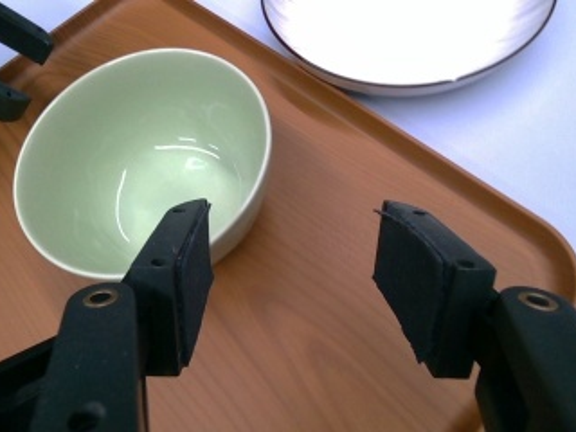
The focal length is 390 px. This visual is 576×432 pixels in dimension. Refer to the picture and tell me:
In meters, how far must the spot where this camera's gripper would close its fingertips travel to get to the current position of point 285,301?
0.098

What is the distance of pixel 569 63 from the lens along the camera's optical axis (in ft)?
0.841

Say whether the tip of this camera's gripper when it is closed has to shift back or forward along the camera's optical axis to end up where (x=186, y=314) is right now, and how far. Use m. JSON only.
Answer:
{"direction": "back", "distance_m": 0.037}

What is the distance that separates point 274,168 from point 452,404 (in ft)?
0.496

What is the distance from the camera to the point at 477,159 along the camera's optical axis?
233 millimetres

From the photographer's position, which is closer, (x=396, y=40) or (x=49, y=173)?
(x=49, y=173)

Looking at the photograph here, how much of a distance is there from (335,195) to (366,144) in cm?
3.9

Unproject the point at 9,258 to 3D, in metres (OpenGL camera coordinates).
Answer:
(-0.169, -0.026, -0.225)

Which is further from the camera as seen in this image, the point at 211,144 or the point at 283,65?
the point at 283,65

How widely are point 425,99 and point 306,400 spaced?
18.9cm

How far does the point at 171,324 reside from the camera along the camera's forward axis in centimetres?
7.4

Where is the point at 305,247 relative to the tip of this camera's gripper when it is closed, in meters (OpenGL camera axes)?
(0.008, -0.011, -0.102)

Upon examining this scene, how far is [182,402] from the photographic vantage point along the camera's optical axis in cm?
18.6

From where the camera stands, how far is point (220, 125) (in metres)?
0.218

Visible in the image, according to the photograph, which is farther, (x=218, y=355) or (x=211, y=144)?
(x=211, y=144)

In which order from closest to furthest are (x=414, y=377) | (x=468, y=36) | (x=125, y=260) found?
(x=414, y=377), (x=125, y=260), (x=468, y=36)

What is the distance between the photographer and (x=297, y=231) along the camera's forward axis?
0.719 feet

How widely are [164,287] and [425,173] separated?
18.9 centimetres

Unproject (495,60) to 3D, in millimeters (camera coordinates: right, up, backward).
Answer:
(124, 93, -241)

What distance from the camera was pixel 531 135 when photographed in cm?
23.7

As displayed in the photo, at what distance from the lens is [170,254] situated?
7.7 cm

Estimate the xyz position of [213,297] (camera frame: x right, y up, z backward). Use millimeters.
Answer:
(-40, -44, -206)

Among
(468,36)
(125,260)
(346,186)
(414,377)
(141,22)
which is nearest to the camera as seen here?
(414,377)

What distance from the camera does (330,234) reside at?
0.217 metres

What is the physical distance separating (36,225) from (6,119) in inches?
3.72

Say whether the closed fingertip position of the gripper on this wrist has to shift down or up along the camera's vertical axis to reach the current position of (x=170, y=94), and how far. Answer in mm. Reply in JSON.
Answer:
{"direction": "up", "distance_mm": 74}
